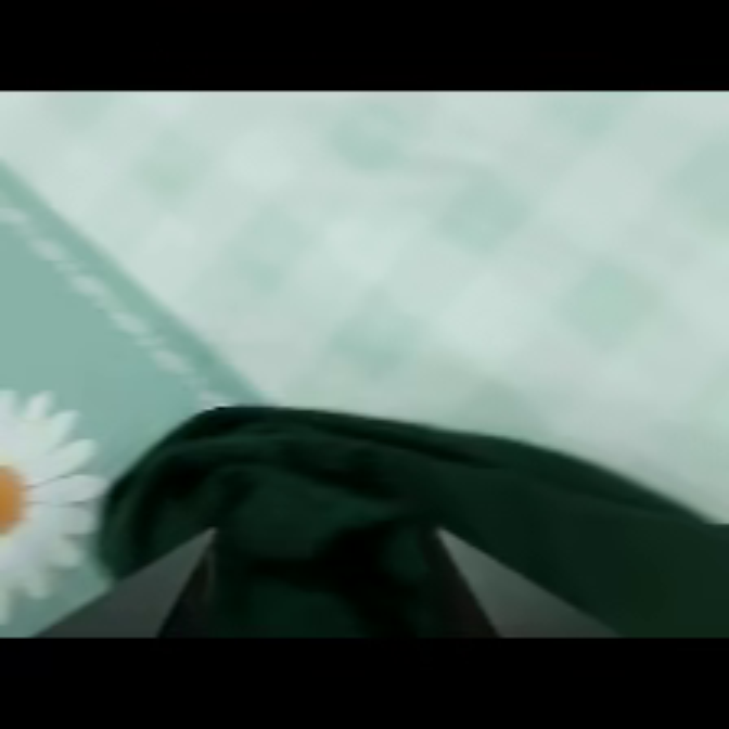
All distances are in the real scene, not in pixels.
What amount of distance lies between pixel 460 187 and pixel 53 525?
0.267 m

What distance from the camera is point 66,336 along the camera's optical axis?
0.402m

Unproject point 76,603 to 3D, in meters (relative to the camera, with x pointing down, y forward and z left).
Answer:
(0.097, 0.368, 0.118)

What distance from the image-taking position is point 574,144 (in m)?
0.366

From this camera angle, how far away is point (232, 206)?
0.398 meters

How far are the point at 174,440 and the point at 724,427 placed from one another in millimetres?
252

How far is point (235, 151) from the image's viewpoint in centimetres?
40.4

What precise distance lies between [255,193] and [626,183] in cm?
18.5

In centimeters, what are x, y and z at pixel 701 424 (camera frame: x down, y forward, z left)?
(0.8, 32.8, -16.9)

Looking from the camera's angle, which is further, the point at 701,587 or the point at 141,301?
the point at 141,301

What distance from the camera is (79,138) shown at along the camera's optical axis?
16.81 inches

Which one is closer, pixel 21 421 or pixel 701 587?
pixel 701 587

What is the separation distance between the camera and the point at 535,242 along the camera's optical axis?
360mm

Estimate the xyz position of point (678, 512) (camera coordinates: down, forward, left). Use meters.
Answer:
(0.045, 0.321, -0.155)

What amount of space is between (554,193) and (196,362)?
7.71 inches

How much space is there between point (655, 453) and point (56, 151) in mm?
356

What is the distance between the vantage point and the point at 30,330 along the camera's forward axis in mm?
408

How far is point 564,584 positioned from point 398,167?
0.218 metres

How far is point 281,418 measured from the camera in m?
0.359

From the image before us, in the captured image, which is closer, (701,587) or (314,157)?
(701,587)

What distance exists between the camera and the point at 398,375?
0.360 m
